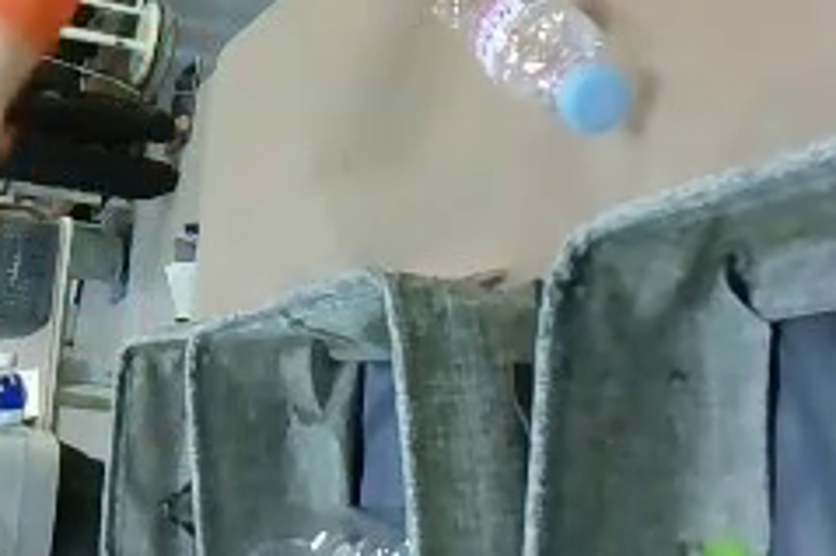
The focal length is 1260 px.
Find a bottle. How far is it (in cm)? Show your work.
Location: (540, 47)
Opposite edges: (506, 89), (568, 0)
Apparent size = sqrt((568 - 506)**2 + (89 - 0)**2) = 108 px
True size ~ 5.3 cm
Depth = focal length * true size / apparent size = 1260 * 5.3 / 108 = 61.8 cm
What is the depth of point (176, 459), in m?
1.12
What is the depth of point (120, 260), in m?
4.92
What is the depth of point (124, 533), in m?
1.12
